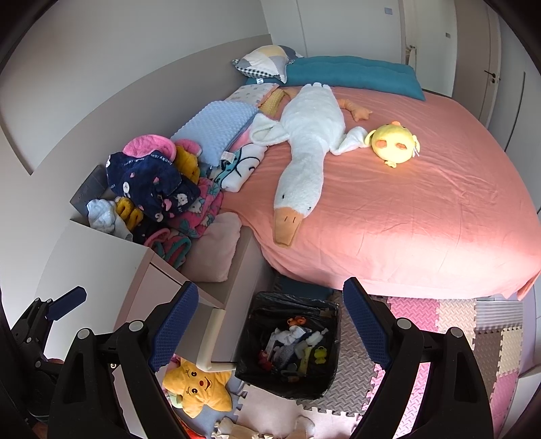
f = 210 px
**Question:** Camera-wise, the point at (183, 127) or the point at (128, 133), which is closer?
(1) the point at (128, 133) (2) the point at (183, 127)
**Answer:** (1)

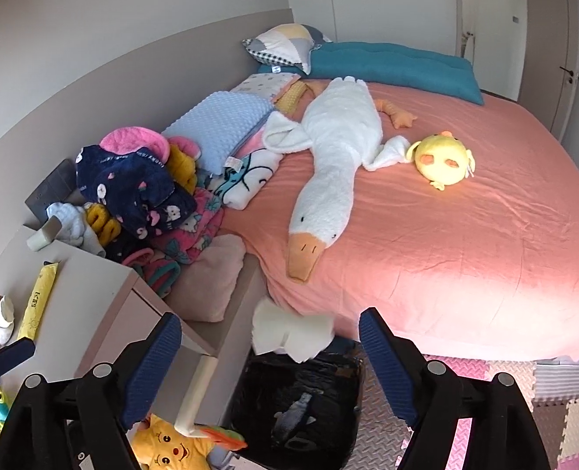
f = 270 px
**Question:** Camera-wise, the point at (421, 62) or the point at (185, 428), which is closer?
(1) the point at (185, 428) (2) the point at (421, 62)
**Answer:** (1)

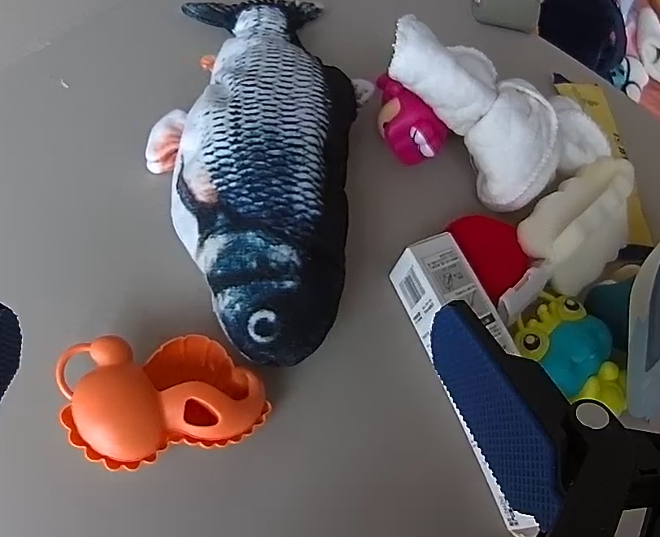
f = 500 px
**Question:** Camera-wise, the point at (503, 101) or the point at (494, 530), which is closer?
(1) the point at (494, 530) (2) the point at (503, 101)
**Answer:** (1)

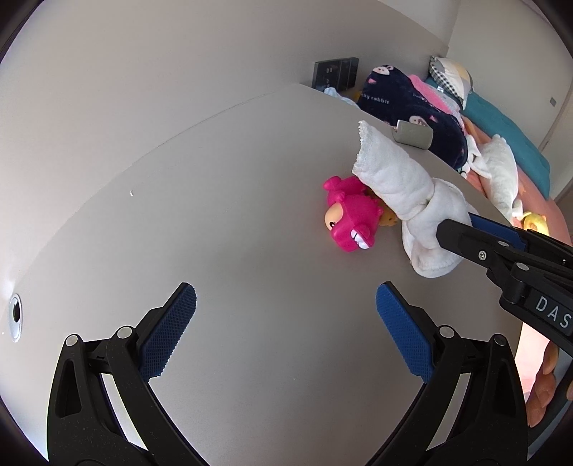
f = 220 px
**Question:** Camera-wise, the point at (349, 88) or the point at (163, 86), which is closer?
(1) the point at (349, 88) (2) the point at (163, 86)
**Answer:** (2)

